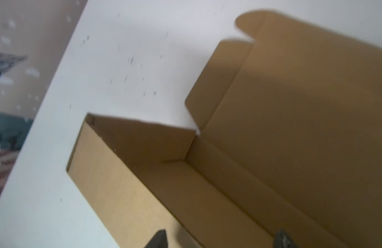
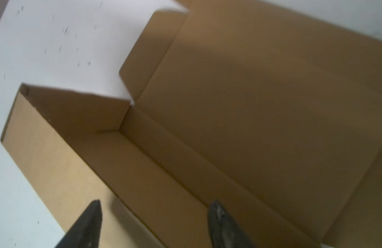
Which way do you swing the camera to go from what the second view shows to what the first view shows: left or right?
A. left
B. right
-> A
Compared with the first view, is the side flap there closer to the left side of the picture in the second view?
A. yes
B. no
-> A
